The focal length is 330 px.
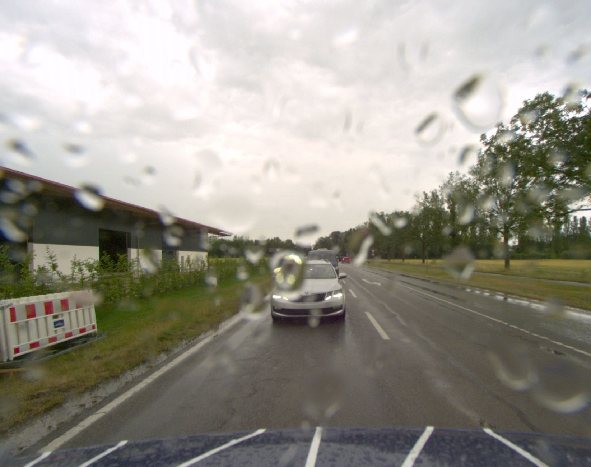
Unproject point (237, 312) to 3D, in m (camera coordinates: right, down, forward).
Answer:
(-1.65, 2.33, 9.53)

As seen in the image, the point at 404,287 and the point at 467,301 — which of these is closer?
the point at 467,301

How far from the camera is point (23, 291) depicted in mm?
8499

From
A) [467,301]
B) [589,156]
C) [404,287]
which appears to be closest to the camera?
[467,301]

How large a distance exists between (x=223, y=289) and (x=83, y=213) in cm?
2247

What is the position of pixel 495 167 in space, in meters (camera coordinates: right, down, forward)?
(11.36, -3.68, 18.06)

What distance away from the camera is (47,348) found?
257 inches

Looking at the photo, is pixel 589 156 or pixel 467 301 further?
pixel 589 156

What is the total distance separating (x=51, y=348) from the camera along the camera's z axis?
660cm

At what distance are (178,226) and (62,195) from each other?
2695cm

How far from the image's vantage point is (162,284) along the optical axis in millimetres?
15431

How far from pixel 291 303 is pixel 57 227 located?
32159 millimetres

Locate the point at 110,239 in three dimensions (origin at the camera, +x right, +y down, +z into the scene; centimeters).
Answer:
(-3878, 152, 7272)

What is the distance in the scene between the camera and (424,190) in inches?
1710

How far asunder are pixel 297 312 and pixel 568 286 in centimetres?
1405

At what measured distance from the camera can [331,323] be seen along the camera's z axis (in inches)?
285

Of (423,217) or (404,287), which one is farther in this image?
(423,217)

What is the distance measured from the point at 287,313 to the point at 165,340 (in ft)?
8.04

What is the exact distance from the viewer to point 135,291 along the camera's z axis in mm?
12960

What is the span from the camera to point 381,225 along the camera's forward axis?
75.6 metres

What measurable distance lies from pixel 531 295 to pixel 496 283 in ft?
12.8

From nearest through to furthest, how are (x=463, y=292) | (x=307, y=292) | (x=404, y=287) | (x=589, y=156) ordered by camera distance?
(x=307, y=292) < (x=463, y=292) < (x=404, y=287) < (x=589, y=156)

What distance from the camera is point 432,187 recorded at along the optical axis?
44.0m
